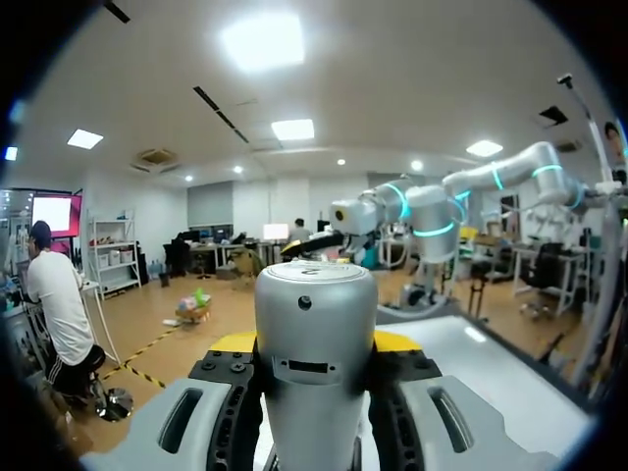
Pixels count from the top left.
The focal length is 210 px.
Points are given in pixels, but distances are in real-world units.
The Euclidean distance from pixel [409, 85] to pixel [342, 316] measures 2.60 m.
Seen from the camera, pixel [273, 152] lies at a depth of 3.62 m.
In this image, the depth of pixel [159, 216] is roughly 4.08 m.
